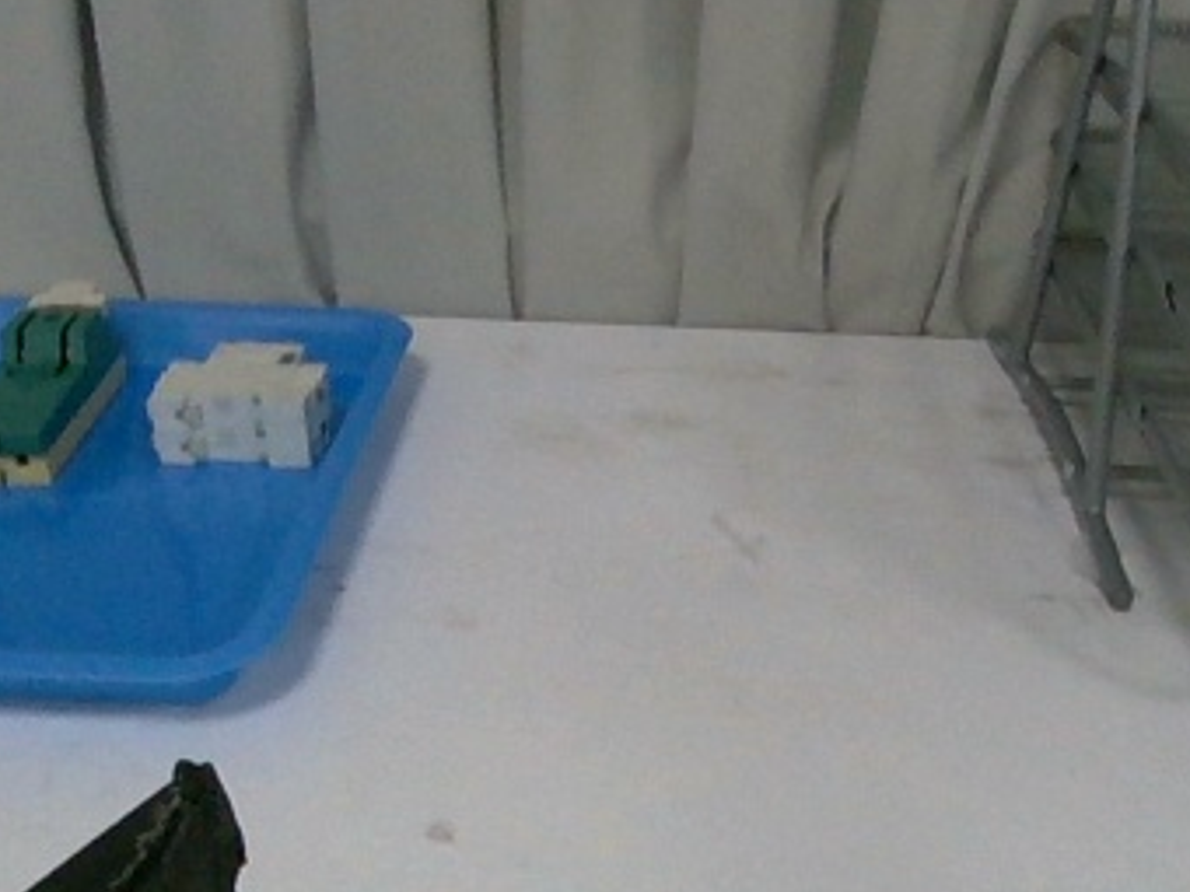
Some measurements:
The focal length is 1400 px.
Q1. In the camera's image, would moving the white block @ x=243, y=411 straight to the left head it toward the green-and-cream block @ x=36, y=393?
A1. yes

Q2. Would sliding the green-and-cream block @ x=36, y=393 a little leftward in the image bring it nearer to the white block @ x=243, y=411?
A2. no

